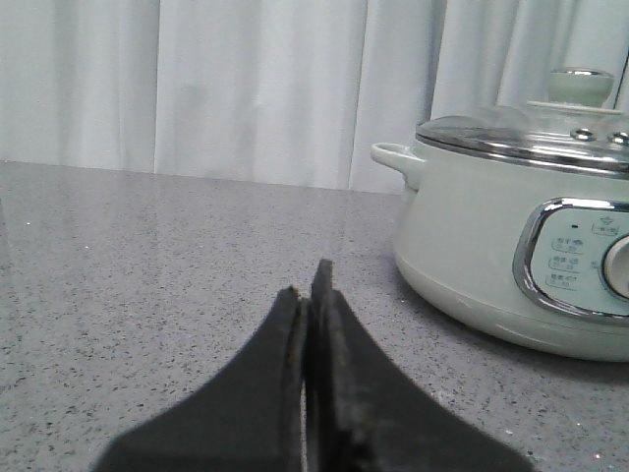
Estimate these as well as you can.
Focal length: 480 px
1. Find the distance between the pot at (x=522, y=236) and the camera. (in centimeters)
About 30.3 centimeters from the camera.
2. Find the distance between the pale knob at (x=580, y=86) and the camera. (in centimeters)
About 36.5 centimeters from the camera.
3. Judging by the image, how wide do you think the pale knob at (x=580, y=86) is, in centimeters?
About 2.6 centimeters, judging by the image.
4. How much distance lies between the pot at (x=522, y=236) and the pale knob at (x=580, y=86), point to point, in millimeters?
I'd say 144 millimeters.
